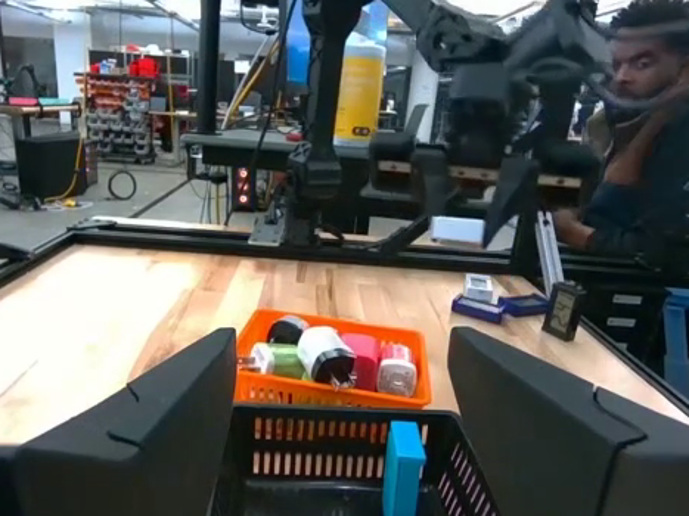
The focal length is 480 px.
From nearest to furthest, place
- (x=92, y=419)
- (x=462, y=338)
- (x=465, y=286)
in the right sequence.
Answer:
(x=92, y=419) < (x=462, y=338) < (x=465, y=286)

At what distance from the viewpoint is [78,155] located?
3.730 m

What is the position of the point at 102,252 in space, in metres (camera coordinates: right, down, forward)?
(-0.365, -0.008, 0.690)

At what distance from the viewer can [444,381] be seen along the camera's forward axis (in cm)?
46.0

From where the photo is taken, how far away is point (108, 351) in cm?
44.0

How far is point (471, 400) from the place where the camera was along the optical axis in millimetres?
96

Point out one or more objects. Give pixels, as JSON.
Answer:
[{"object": "person", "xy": [667, 126]}]

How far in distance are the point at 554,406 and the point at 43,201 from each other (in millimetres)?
4370

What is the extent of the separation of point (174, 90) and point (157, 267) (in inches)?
156.98

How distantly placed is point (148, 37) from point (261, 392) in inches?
178.78

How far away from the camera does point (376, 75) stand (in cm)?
104.0

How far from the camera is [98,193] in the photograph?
3.891 metres

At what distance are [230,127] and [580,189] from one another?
0.888m

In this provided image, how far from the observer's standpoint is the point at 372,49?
101.4cm

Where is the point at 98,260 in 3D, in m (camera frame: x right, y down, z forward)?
(-0.357, 0.003, 0.662)

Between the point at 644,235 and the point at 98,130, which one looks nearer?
the point at 644,235

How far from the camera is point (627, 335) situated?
2.692ft
